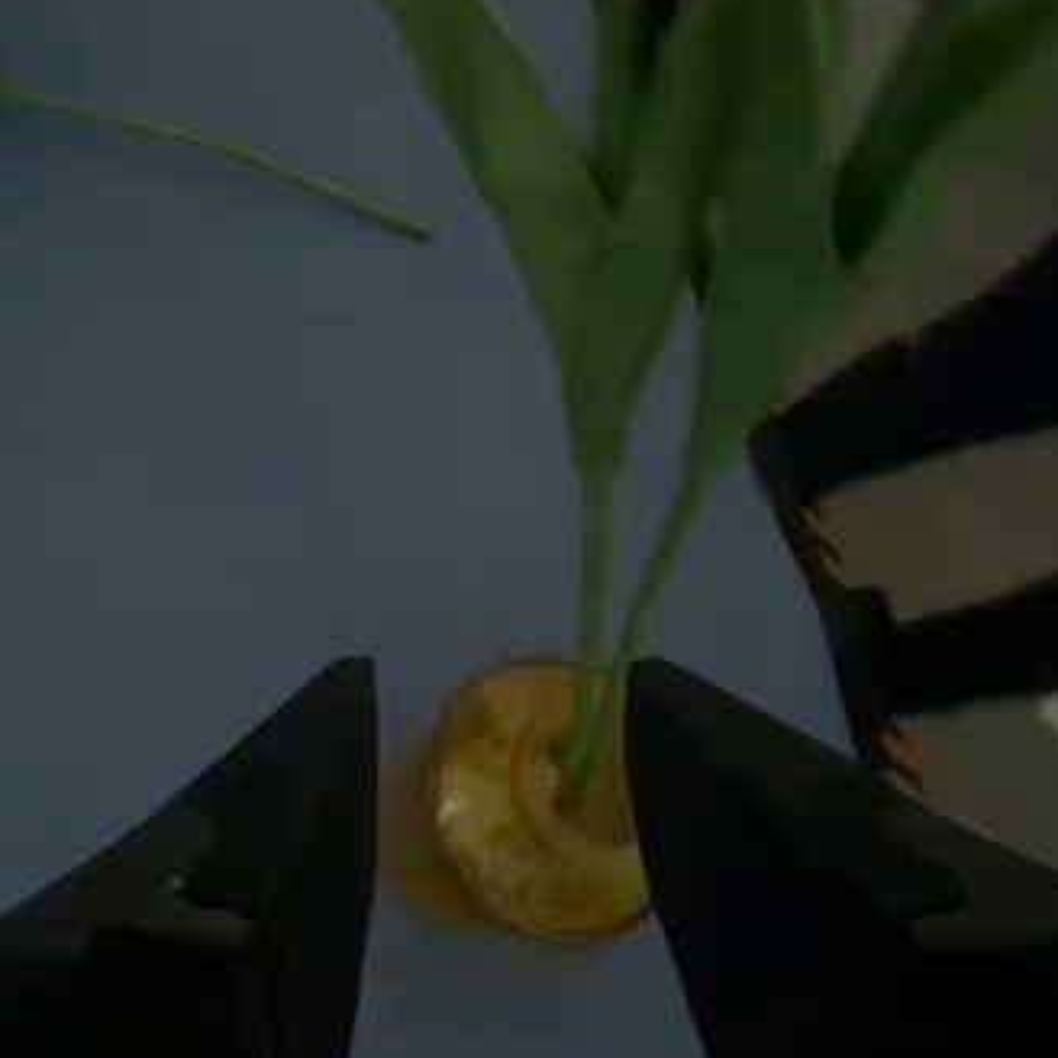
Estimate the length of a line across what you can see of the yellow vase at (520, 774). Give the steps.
Actual span ~ 7.0 cm
Edge pixels: (498, 668), (555, 939)
Apparent span = sqrt((555 - 498)**2 + (939 - 668)**2) = 277 px
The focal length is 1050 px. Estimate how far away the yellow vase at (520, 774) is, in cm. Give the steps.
Distance = focal length * actual span / apparent span = 1050 * 7.0 / 277 = 26.5 cm
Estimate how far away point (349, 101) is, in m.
0.430
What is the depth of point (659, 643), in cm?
37.7
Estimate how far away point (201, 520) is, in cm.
34.8
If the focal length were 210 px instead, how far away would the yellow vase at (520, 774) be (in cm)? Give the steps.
Distance = focal length * actual span / apparent span = 210 * 7.0 / 277 = 5.3 cm
